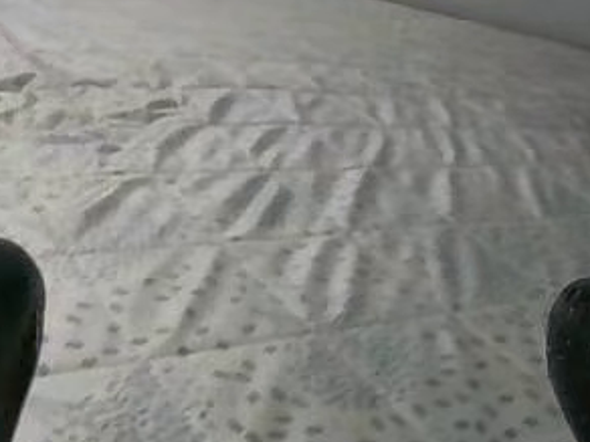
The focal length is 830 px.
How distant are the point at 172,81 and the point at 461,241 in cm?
32.2

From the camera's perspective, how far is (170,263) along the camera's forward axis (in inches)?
17.71

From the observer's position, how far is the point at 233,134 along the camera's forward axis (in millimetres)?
662

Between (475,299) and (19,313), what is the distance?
1.398ft

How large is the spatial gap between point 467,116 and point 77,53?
0.398 meters

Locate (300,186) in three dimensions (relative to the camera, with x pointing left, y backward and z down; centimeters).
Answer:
(-0.3, -59.1, -2.4)

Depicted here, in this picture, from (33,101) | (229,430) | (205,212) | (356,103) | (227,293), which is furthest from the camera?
(356,103)

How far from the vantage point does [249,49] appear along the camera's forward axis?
0.911m

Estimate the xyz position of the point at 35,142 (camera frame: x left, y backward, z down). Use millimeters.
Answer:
(181, -563, -55)

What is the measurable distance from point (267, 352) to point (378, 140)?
368 mm

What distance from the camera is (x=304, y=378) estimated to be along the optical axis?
14.97 inches

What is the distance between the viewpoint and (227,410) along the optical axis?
1.136 ft

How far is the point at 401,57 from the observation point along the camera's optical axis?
1033 mm

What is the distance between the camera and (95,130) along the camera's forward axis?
60.9 cm

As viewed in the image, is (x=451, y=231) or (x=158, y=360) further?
(x=451, y=231)

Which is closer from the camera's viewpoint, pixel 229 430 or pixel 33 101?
pixel 229 430

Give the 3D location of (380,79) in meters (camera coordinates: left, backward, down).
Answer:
(-0.093, -0.913, -0.155)

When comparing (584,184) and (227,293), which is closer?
(227,293)

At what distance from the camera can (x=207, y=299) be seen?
42.5 centimetres

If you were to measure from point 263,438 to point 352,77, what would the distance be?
2.021ft

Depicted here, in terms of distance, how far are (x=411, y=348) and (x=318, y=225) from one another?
0.452ft

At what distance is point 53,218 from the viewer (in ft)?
1.534

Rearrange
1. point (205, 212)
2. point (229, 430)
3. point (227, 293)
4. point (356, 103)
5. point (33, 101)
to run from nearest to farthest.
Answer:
point (229, 430) → point (227, 293) → point (205, 212) → point (33, 101) → point (356, 103)
